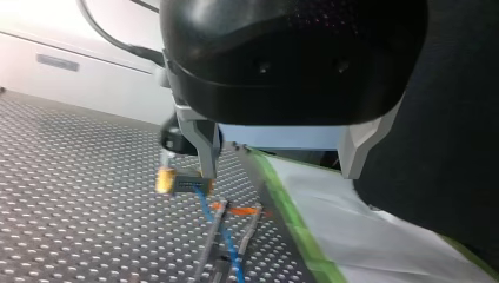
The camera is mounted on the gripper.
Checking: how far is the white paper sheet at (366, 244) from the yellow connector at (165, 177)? 0.395m.
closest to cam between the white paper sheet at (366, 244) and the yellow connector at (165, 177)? The yellow connector.
